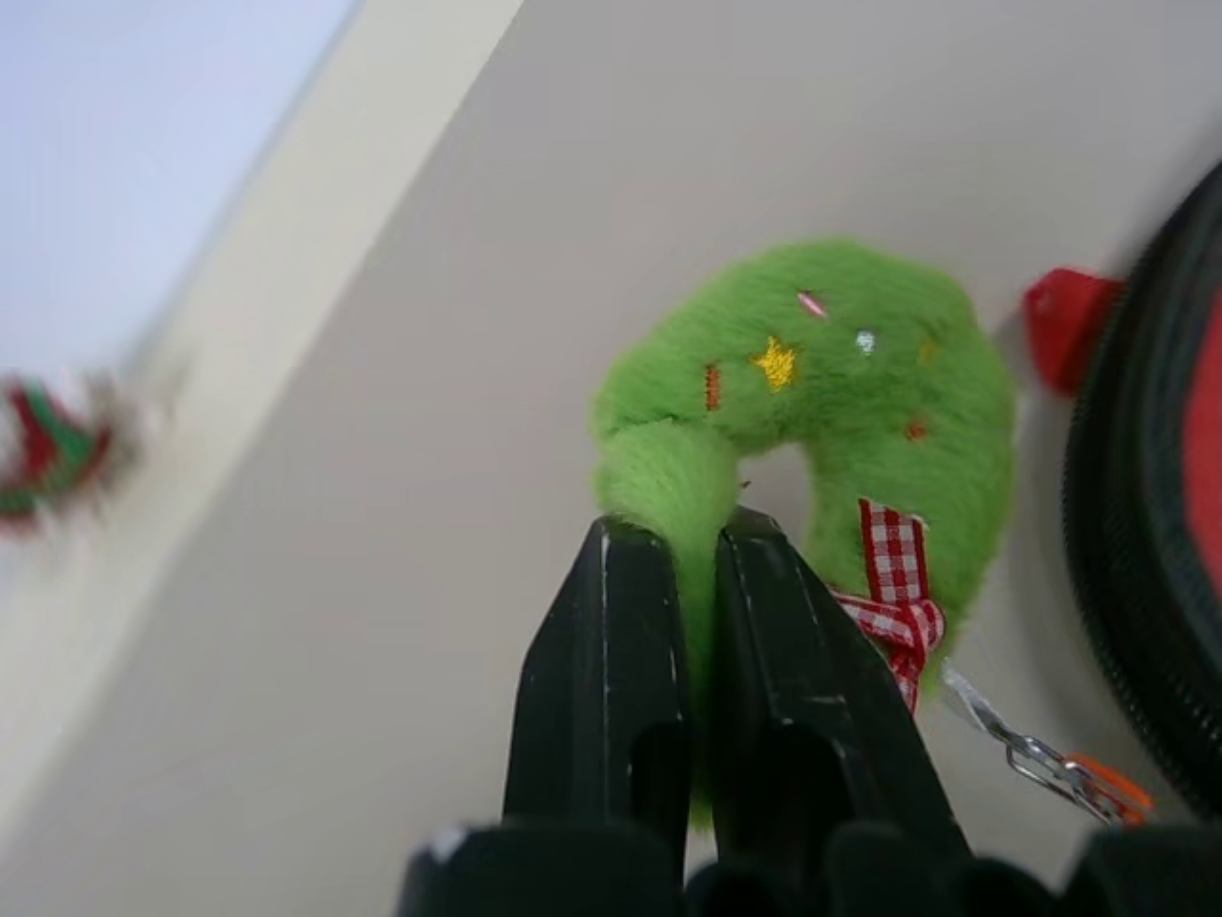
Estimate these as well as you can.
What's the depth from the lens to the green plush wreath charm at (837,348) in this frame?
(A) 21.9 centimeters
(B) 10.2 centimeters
B
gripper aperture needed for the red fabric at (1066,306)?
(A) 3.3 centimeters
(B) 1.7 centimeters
B
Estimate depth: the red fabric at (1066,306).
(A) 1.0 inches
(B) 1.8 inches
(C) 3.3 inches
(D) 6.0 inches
D
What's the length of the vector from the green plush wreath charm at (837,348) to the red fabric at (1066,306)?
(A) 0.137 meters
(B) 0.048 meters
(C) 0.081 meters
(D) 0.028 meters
C
